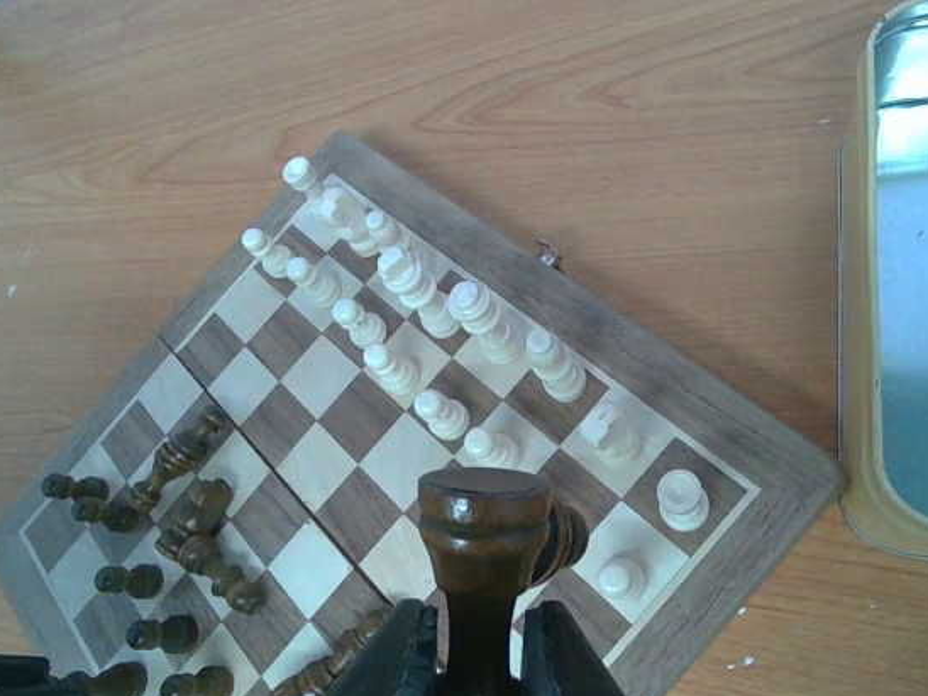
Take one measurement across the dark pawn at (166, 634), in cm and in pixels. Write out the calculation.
Physical span ≈ 2.7 cm
Edge pixels: (127, 634), (197, 634)
Apparent span = 197 - 127 = 70 px
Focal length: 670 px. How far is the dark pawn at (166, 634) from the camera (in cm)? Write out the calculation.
Depth = focal length * physical span / apparent span = 670 * 2.7 / 70 = 25.8 cm
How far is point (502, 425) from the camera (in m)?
0.26
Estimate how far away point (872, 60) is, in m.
0.22
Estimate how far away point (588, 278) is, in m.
0.30
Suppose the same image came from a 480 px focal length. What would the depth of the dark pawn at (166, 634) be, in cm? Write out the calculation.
Depth = focal length * physical span / apparent span = 480 * 2.7 / 70 = 18.5 cm
